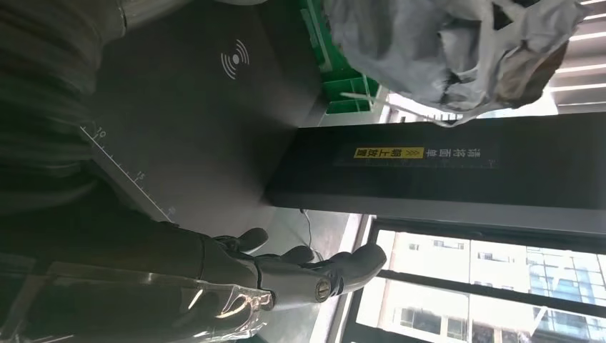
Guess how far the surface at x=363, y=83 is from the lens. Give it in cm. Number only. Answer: 54.7
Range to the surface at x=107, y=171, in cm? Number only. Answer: 23.9
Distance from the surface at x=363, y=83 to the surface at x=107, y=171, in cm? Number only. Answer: 43.4
